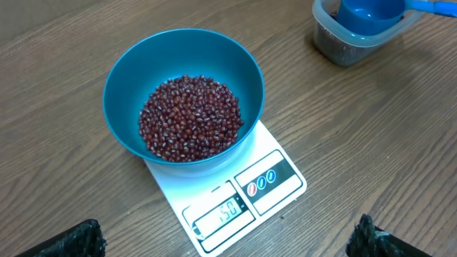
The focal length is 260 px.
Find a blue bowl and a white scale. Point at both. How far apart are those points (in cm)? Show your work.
Blue bowl: pixel (190, 51), depth ~ 32.5 cm
White scale: pixel (224, 198), depth ~ 30.8 cm
Gap in the image plane ~ 18.3 cm
Depth gap = 32.5 - 30.8 = 1.7 cm
Distance = sqrt(gap in the image plane**2 + depth gap**2) = sqrt(18.3**2 + 1.7**2) = 18.4 cm
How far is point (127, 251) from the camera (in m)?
0.301
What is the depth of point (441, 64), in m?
0.417
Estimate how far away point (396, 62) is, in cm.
41.8
